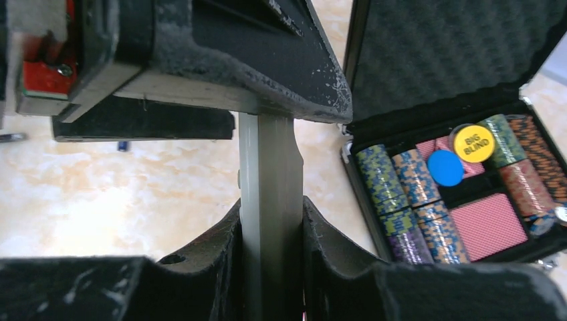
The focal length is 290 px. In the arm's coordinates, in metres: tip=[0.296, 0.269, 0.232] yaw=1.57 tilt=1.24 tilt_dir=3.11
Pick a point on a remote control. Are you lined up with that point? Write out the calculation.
Remote control: at (267, 174)
Spot straight below the gripper: (275, 202)
Error right in the picture ≈ -0.008 m
Error up in the picture ≈ -0.005 m, ignoring height (the point only appears above the landing spot because of the viewpoint)
Picture right, in the arm's axes = (cos(yaw), sin(yaw)) = (cos(1.57), sin(1.57)) = (0.001, 1.000)
Picture up, in the arm's axes = (-sin(yaw), cos(yaw)) = (-1.000, 0.001)
Move = error right × picture right + error up × picture up = -0.008 × (0.001, 1.000) + (-0.005) × (-1.000, 0.001) = (0.005, -0.008) m
Goal = tip + move = (0.296, 0.269) + (0.005, -0.008) = (0.301, 0.261) m
Length of the move = √(0.005² + (-0.008)²) = 0.009 m
Lined up (within 0.02 m)? 0.009 < 0.02, so yes
